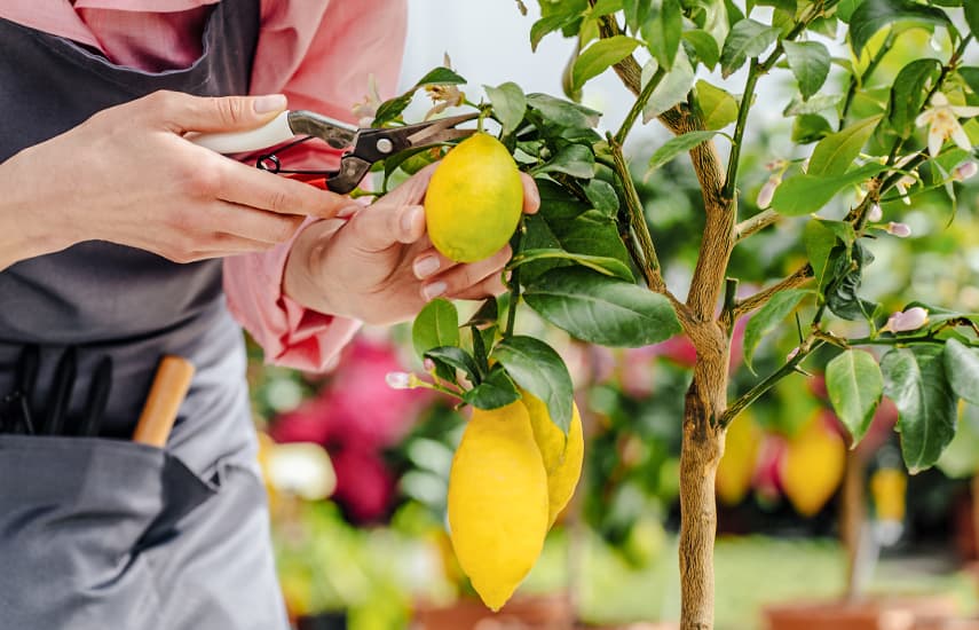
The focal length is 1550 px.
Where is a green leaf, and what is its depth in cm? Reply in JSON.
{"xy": [602, 308], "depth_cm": 75.9}
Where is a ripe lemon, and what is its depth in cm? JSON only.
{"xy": [497, 502], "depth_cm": 77.1}
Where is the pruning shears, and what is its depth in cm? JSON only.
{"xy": [336, 138], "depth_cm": 85.5}
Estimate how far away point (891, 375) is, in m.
0.745
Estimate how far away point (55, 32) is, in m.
0.939
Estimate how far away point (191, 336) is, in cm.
112.5
